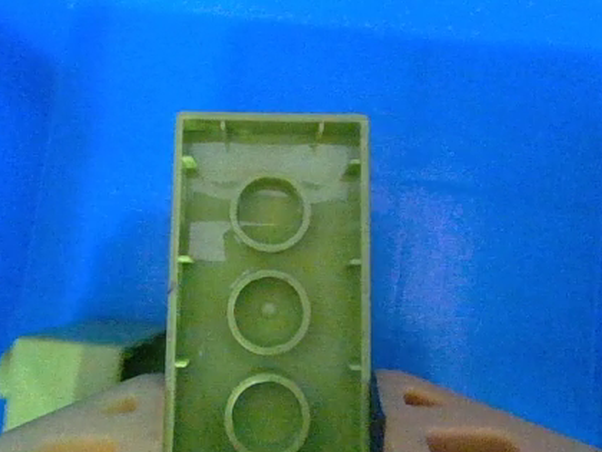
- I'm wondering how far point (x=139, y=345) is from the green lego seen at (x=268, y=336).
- 2.6 cm
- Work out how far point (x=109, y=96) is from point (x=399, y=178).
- 6.9 cm
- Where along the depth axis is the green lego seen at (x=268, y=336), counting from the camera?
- 8.7 cm
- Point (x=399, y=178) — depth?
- 12.3 cm
